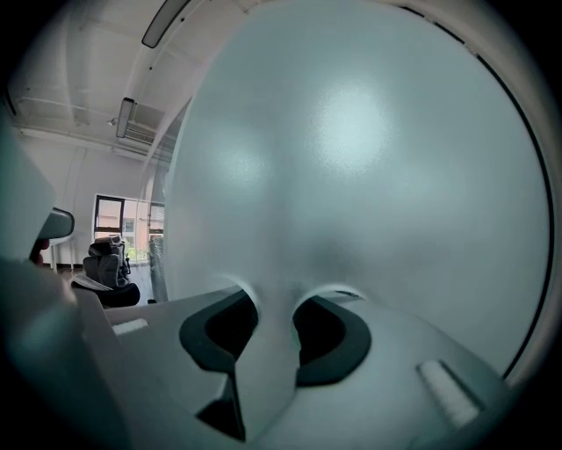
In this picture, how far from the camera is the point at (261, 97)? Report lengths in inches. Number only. 4.2
